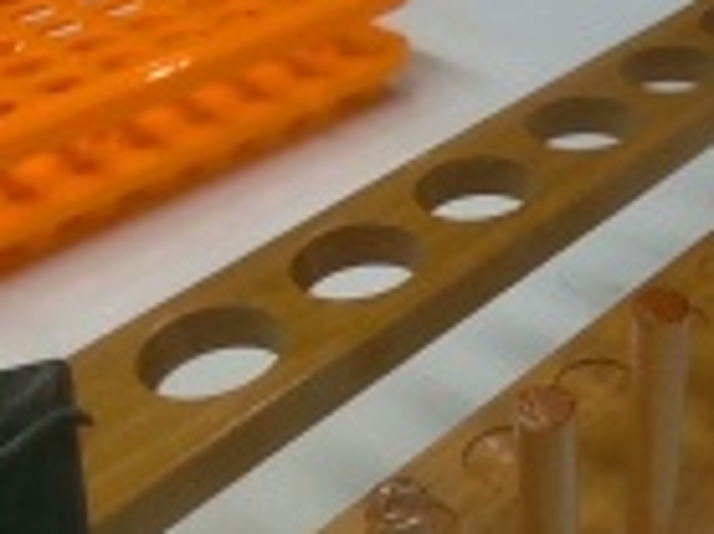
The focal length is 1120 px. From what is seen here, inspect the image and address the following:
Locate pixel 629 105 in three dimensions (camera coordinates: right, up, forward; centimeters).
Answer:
(5.5, 3.3, 22.2)

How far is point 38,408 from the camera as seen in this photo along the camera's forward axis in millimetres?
80

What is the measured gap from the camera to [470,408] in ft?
0.93

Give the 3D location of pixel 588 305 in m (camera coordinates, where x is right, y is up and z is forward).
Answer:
(0.066, -0.011, 0.311)

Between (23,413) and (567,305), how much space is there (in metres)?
0.25

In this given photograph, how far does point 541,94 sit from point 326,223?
60mm

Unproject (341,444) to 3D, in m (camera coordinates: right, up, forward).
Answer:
(-0.003, -0.044, 0.280)

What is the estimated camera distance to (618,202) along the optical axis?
0.675 ft

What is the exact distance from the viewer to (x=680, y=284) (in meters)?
0.29

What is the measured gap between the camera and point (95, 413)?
0.17 m

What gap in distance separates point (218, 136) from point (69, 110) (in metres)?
0.05

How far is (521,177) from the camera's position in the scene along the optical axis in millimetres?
210

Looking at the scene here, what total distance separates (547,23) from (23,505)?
43.2cm

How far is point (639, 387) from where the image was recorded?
19.2 centimetres

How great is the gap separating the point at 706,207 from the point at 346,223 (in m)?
0.18

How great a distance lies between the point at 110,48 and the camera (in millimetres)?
389

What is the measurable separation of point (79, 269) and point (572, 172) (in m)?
0.21

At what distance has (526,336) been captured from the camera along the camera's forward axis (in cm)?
30.4
